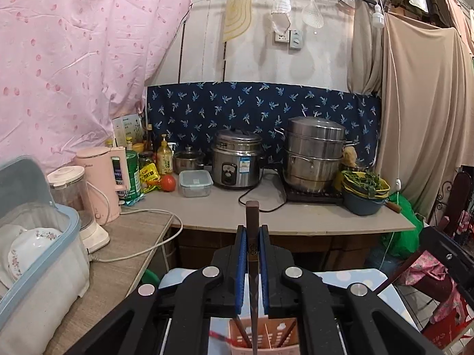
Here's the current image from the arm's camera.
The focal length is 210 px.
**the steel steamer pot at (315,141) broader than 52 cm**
No.

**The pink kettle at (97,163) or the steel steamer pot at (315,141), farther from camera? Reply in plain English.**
Comparing the pink kettle at (97,163) with the steel steamer pot at (315,141), the object at greater depth is the steel steamer pot.

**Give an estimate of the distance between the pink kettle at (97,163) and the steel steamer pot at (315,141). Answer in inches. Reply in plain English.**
Taking depth into account, the pink kettle at (97,163) and the steel steamer pot at (315,141) are 32.0 in apart.

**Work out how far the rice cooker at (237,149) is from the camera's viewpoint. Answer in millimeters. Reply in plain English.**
The camera sees the rice cooker at (237,149) at a depth of 937 mm.

